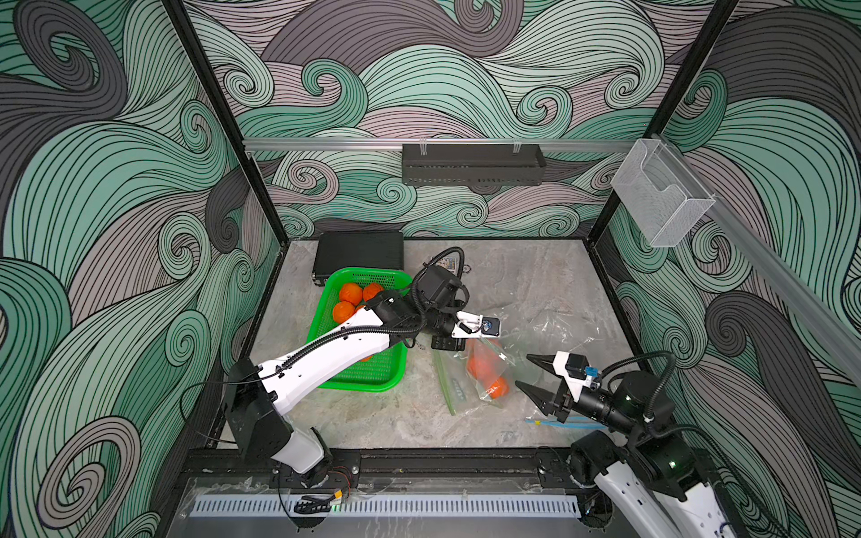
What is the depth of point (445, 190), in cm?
112.0
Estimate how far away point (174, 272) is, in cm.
73.0
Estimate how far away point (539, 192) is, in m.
1.122
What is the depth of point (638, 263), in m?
1.027
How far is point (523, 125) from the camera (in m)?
0.945
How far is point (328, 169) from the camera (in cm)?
106.1
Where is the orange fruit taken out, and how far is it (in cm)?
(352, 294), 97.9 cm
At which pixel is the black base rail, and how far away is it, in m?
(474, 468), 0.761 m
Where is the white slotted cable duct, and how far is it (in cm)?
(206, 508), 70.4 cm
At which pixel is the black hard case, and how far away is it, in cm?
(334, 251), 112.2 cm
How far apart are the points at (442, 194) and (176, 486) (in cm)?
104.6
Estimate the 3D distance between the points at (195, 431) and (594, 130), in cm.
134.1
